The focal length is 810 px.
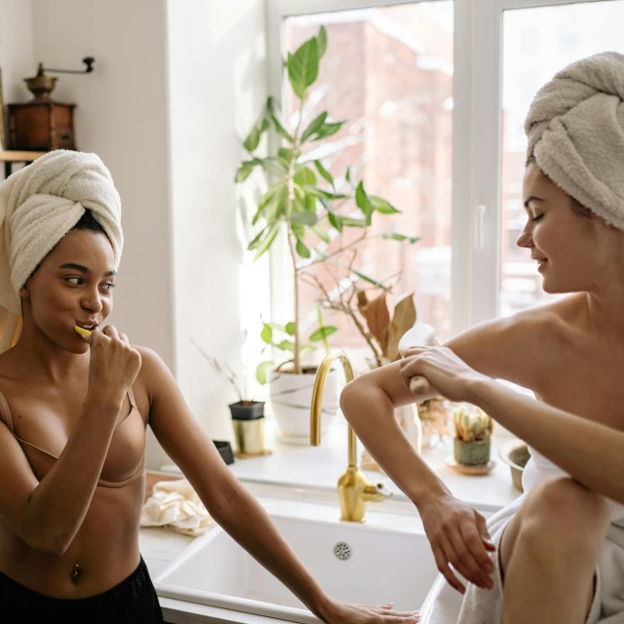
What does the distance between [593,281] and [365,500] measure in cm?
81

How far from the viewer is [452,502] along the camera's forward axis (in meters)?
1.12

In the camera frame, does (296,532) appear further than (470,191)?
No

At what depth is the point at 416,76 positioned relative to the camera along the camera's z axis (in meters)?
2.27

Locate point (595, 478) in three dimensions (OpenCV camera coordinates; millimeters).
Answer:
(345, 203, 991)

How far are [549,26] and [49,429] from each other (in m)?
1.58

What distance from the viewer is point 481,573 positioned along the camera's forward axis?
104 cm

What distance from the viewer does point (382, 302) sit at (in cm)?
203

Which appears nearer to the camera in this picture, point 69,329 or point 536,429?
point 536,429

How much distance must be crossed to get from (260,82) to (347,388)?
1.35 metres

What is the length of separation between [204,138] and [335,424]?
0.93 meters

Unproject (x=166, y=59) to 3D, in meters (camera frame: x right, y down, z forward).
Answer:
(-0.35, -0.61, 1.97)

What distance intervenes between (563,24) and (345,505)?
131cm

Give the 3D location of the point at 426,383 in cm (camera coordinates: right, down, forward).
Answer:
(15, 10, 109)

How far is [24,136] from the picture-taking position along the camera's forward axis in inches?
79.6

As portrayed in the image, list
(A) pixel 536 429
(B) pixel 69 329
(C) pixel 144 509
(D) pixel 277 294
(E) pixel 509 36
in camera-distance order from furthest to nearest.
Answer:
(D) pixel 277 294 → (E) pixel 509 36 → (C) pixel 144 509 → (B) pixel 69 329 → (A) pixel 536 429

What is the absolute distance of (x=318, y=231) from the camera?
7.29ft

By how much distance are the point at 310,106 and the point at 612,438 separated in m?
1.64

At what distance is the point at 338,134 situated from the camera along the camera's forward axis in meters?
2.39

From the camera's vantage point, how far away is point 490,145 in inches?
84.3

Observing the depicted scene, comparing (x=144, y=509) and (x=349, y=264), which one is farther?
(x=349, y=264)

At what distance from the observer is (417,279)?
2.35 meters

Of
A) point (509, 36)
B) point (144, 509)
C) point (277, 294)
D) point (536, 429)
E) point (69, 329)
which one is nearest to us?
point (536, 429)
